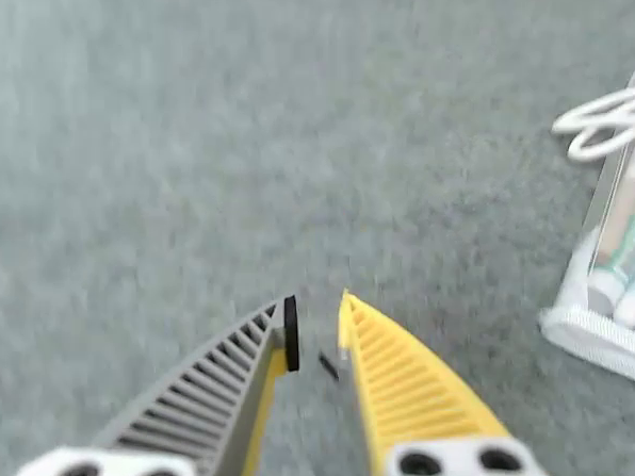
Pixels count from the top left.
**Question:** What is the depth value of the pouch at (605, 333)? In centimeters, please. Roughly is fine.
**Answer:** About 20 cm.

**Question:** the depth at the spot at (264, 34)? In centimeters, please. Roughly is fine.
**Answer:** About 31 cm.

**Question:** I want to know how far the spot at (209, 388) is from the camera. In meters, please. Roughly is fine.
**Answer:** About 0.09 m.

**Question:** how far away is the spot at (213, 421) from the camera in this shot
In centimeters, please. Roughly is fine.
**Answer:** About 9 cm.

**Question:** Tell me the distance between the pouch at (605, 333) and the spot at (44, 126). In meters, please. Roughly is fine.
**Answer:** About 0.28 m.

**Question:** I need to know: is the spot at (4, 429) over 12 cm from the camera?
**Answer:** Yes.

